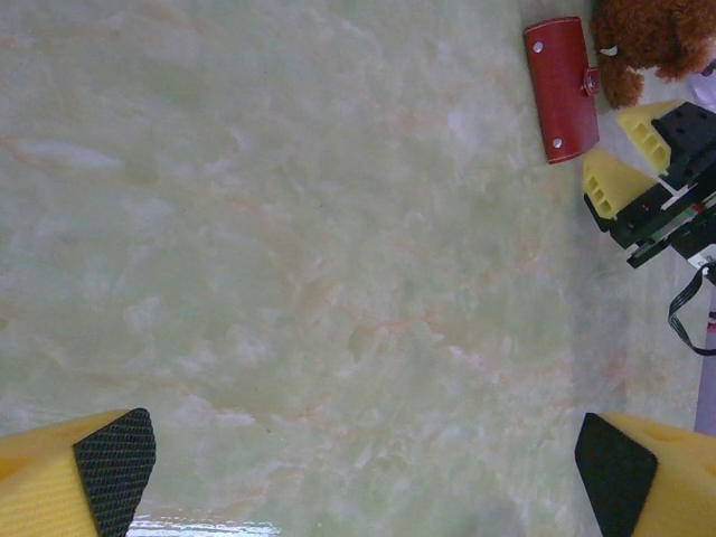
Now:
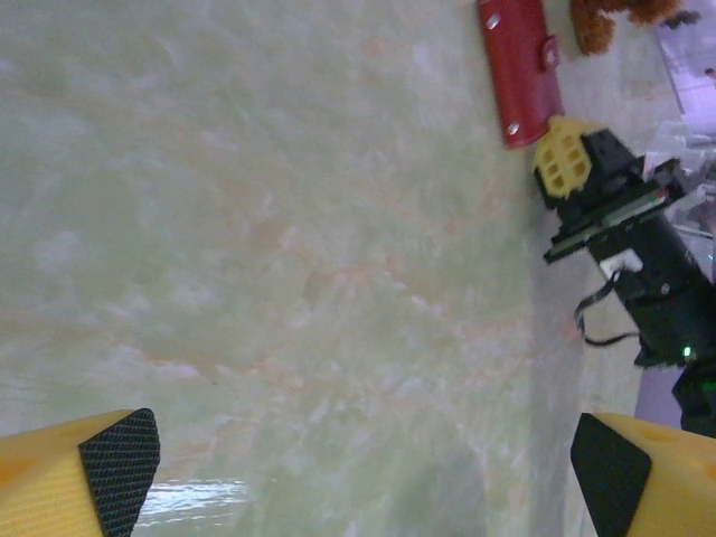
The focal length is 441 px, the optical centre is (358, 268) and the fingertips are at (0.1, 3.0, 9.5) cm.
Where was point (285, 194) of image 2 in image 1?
[333, 255]
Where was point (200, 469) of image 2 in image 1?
[254, 511]
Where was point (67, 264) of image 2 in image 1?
[150, 324]
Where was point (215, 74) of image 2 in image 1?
[275, 155]
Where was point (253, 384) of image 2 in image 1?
[302, 431]
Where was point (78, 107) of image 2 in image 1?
[164, 191]
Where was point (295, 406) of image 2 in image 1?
[341, 453]
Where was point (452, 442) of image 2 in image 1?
[492, 492]
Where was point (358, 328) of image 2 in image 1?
[400, 378]
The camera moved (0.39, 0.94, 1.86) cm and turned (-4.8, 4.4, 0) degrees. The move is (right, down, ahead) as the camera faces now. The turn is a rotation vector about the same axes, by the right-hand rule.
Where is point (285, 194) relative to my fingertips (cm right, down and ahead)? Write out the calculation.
Match in image 1: (333, 255)
Lens distortion: small
With the camera's turn undone = (333, 255) rotated by (4.8, -4.4, 0) degrees = (299, 218)
Parallax in y = 218 − 194 = 24 px
Pixels from centre = 218 − 268 = -50 px
Depth = (focal length × move down − pixels from centre × move ahead) ÷ parallax = (441 × 0.94 − (-50) × 1.86) ÷ 24 = (414.54 − (-93)) ÷ 24 = 507.54 ÷ 24 = 21.1 cm
Right of the camera = (x − centre x) × depth ÷ focal length = (285 − 358) × 21.1 ÷ 441 = -3.5 cm
Down from the camera = (y − centre y) × depth ÷ focal length = (194 − 268) × 21.1 ÷ 441 = -3.5 cm
Offset = (right, down, depth) − fingertips = (-3.5, -3.5, 21.1) − (0.1, 3.0, 9.5) = (-3.6, -6.5, 11.6) cm
Would the fingertips close on that exact spot? no
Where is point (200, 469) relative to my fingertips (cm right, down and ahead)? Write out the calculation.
Match in image 1: (254, 511)
Lens distortion: small
With the camera's turn undone = (254, 511) rotated by (4.8, -4.4, 0) degrees = (223, 469)
Parallax in x = 223 − 200 = 23 px
Pixels from centre = 223 − 358 = -135 px
Depth = (focal length × move right − pixels from centre × move ahead) ÷ parallax = (441 × 0.39 − (-135) × 1.86) ÷ 23 = (171.99 − (-251.1)) ÷ 23 = 423.09 ÷ 23 = 18.4 cm
Right of the camera = (x − centre x) × depth ÷ focal length = (200 − 358) × 18.4 ÷ 441 = -6.6 cm
Down from the camera = (y − centre y) × depth ÷ focal length = (469 − 268) × 18.4 ÷ 441 = 8.4 cm
Offset = (right, down, depth) − fingertips = (-6.6, 8.4, 18.4) − (0.1, 3.0, 9.5) = (-6.7, 5.4, 8.9) cm
Would the fingertips close on that exact spot? no
